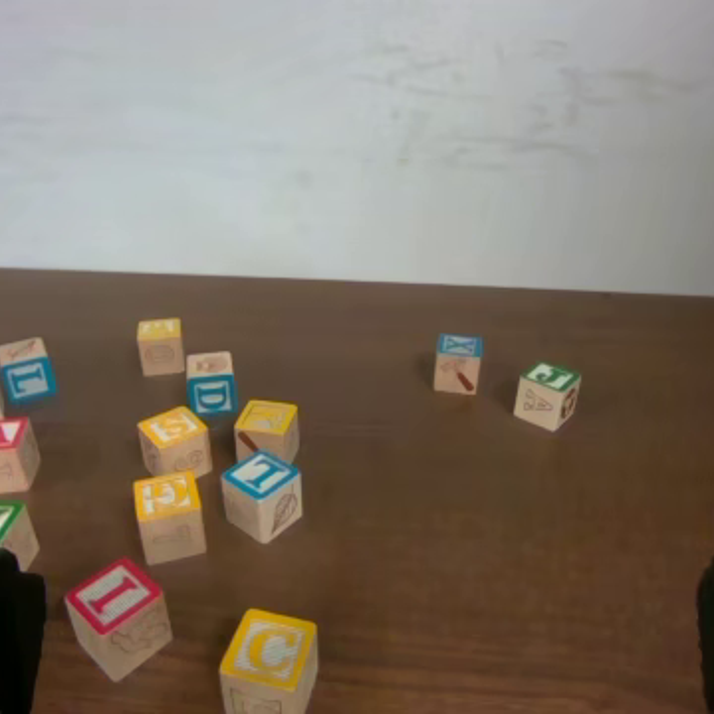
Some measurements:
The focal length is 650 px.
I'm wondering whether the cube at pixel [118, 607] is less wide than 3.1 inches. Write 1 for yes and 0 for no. 1
